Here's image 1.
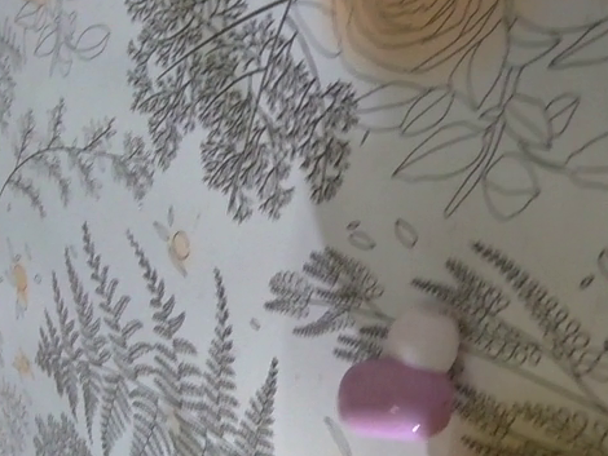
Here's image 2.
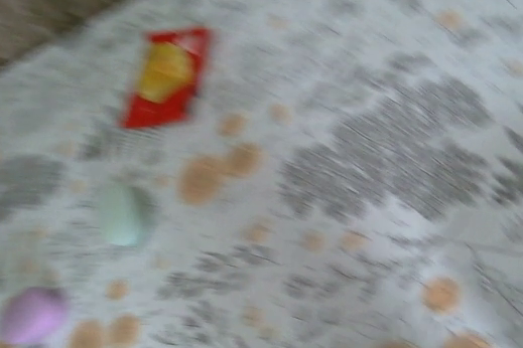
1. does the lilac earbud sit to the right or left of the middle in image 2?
left
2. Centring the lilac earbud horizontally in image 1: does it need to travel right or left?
left
